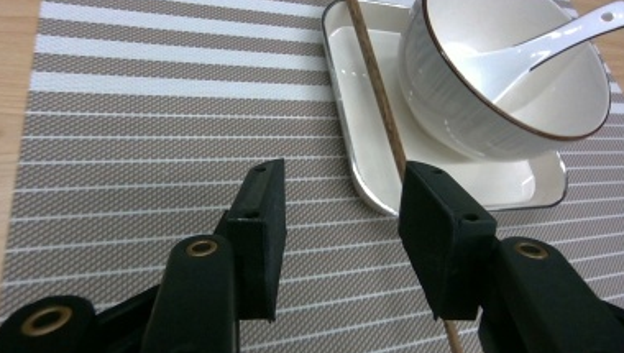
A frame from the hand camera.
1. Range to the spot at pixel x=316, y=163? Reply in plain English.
Along the camera's viewing axis, the spot at pixel x=316, y=163 is 197 mm out.
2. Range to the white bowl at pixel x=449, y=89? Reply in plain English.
Along the camera's viewing axis, the white bowl at pixel x=449, y=89 is 166 mm out.
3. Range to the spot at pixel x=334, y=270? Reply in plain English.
Along the camera's viewing axis, the spot at pixel x=334, y=270 is 175 mm out.
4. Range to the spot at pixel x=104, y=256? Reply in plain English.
Along the camera's viewing axis, the spot at pixel x=104, y=256 is 148 mm out.
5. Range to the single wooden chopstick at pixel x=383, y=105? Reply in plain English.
Along the camera's viewing axis, the single wooden chopstick at pixel x=383, y=105 is 197 mm out.
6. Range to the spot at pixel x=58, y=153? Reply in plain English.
Along the camera's viewing axis, the spot at pixel x=58, y=153 is 159 mm out.
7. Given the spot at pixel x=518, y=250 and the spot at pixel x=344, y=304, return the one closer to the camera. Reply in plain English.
Of the spot at pixel x=344, y=304 and the spot at pixel x=518, y=250, the one nearer the lens is the spot at pixel x=518, y=250.
